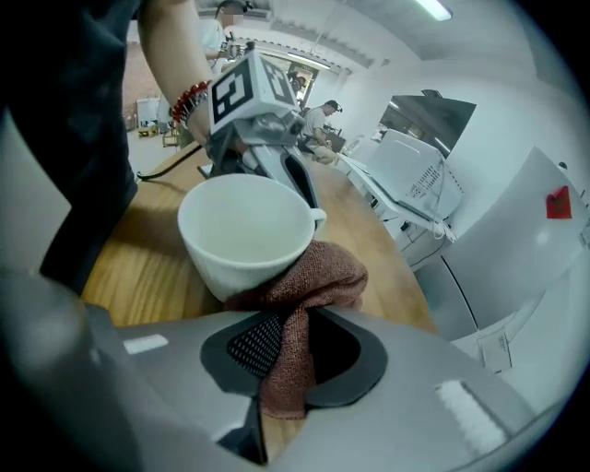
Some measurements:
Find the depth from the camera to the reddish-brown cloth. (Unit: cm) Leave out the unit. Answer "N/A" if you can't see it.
9.6
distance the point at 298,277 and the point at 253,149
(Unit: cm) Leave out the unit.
11.7
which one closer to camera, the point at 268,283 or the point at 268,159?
point at 268,283
